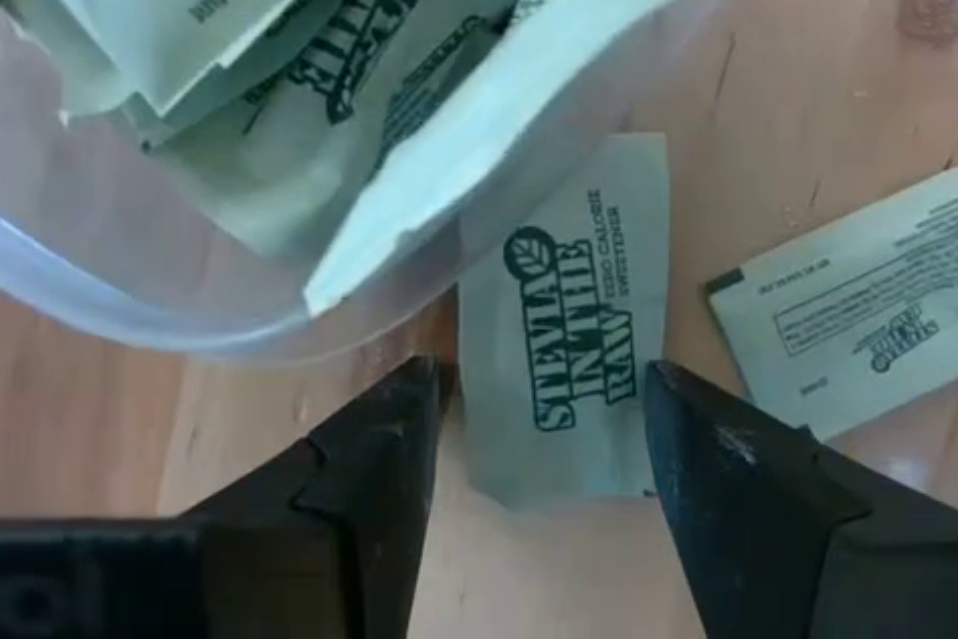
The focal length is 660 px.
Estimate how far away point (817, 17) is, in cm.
10.7
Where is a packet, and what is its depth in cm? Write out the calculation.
Position in the image: (572, 324)
Edge pixels: (563, 185), (563, 498)
Size in the image = 498 - 185 = 313 px
Physical size ≈ 5.2 cm
Depth = focal length * physical size / size in the image = 660 * 5.2 / 313 = 11.0 cm
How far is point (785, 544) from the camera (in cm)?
6.7
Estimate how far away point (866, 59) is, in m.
0.11
